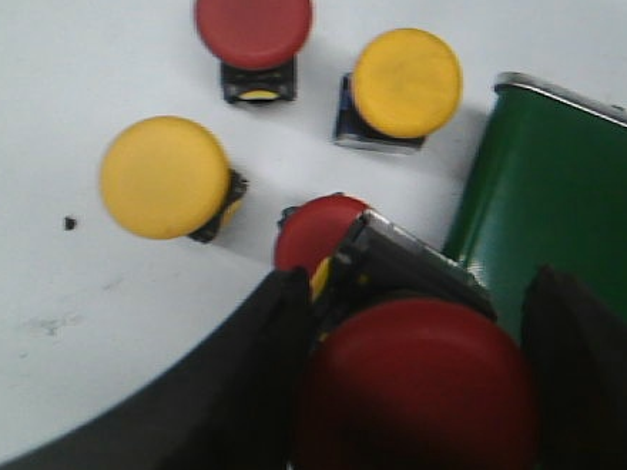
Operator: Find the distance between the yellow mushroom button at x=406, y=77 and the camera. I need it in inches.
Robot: Approx. 9.2 inches
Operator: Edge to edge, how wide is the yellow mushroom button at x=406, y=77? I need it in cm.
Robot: Approx. 3.7 centimetres
